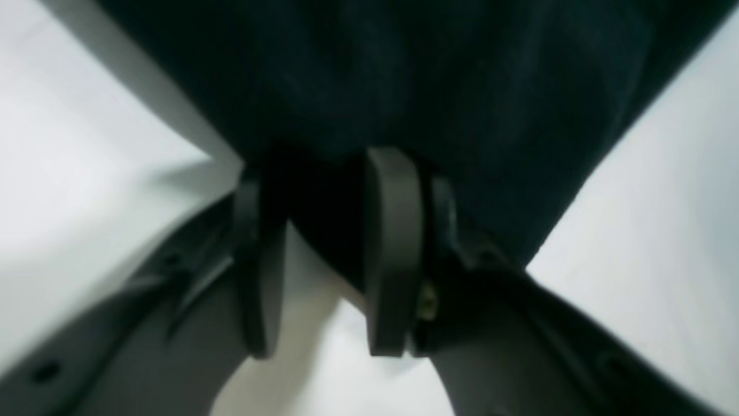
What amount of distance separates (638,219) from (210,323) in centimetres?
14.6

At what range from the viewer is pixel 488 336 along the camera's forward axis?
79 millimetres

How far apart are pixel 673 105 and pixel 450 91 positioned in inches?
3.75

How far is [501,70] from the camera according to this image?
131 millimetres

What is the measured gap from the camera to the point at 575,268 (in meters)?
0.16

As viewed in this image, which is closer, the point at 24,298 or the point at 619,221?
the point at 24,298

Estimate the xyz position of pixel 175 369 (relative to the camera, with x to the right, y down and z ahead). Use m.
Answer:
(-0.030, 0.025, 0.073)

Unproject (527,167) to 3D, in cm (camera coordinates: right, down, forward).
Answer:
(4.4, -1.1, 13.7)

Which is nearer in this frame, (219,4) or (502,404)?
(502,404)

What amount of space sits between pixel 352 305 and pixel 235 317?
1.84 inches

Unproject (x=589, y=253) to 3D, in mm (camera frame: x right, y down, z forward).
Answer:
(71, 15, 160)

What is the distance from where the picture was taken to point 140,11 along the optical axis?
0.351 ft

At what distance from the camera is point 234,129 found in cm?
11.2

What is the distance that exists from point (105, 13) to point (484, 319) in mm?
106

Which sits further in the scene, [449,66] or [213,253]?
[449,66]

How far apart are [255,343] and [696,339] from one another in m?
0.16

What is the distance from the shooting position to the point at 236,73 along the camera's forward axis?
0.11 metres

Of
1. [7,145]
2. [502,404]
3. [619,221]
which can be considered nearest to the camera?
[502,404]

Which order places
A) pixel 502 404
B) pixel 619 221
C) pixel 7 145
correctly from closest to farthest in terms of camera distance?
pixel 502 404 < pixel 7 145 < pixel 619 221

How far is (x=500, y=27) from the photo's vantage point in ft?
0.43

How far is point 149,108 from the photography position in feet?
0.38

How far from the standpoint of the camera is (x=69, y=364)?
0.06 m

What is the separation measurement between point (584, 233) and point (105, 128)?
0.14 m
